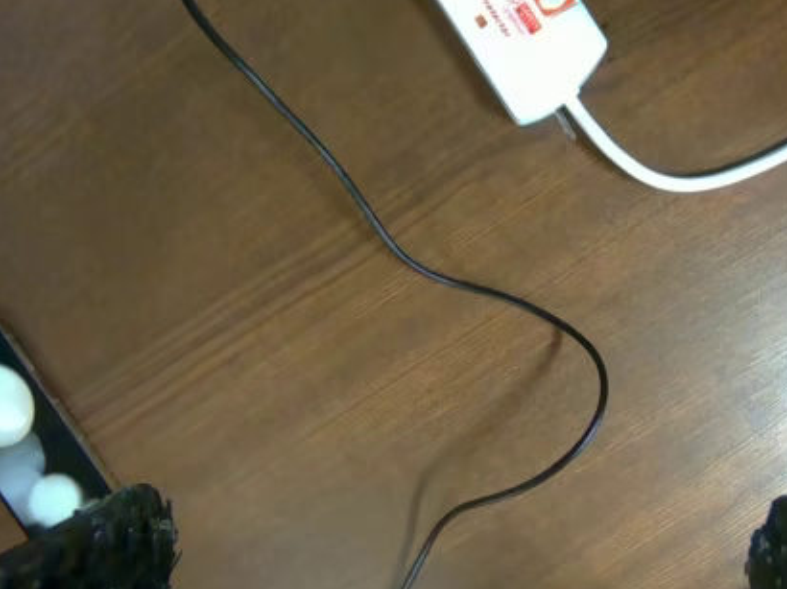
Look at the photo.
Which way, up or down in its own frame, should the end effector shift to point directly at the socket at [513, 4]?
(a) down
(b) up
b

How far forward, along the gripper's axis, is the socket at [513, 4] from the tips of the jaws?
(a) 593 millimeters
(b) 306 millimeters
b

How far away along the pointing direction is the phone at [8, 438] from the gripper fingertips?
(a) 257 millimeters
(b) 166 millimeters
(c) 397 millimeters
a

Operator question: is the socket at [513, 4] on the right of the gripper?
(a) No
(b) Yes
b

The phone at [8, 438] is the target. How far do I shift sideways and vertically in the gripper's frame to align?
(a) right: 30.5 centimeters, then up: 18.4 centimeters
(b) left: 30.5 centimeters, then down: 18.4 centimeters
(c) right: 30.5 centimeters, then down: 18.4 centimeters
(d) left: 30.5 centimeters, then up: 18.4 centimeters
b

